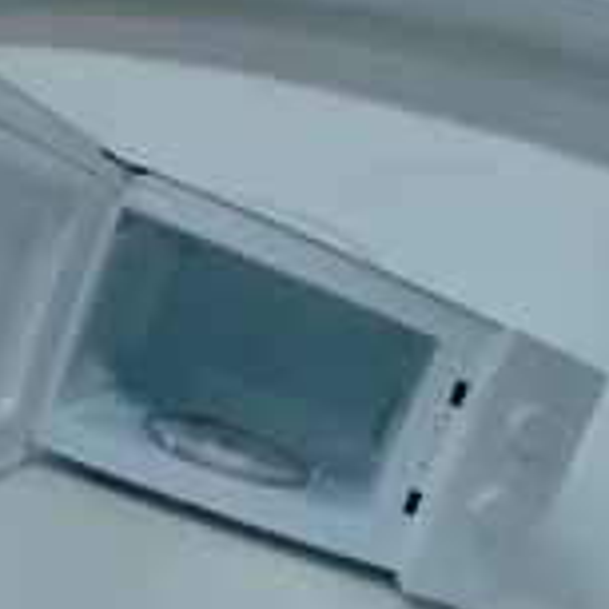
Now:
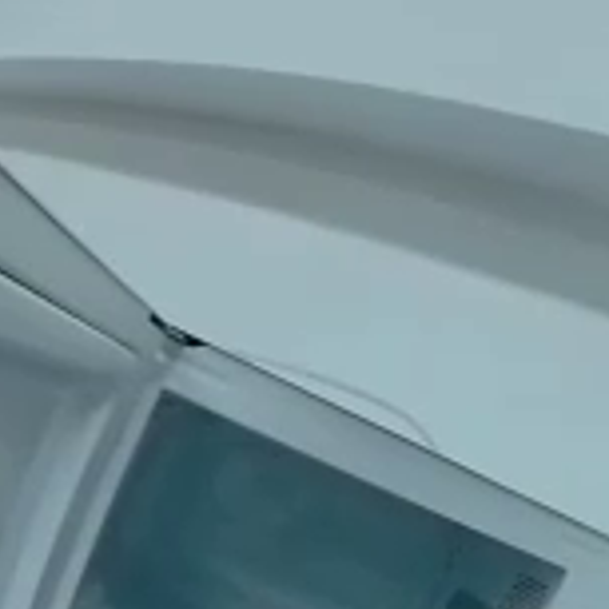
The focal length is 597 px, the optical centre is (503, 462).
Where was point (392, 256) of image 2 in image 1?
[369, 109]
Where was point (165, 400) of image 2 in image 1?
[125, 214]
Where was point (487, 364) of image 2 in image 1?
[451, 201]
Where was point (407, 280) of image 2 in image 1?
[383, 130]
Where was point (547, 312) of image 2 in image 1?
[505, 151]
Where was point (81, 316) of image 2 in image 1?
[43, 148]
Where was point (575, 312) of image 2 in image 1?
[531, 150]
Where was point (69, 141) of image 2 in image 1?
[86, 32]
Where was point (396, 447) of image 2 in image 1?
[293, 239]
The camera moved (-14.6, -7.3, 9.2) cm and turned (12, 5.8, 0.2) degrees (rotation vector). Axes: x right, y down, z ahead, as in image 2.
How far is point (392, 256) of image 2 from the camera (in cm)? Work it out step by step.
Same point in image 1: (369, 109)
Lens distortion: too large to triangulate
Depth by eye ≈ 86.9 cm
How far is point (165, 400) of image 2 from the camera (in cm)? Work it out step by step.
Same point in image 1: (125, 214)
Lens distortion: too large to triangulate
Depth by eye ≈ 31.9 cm
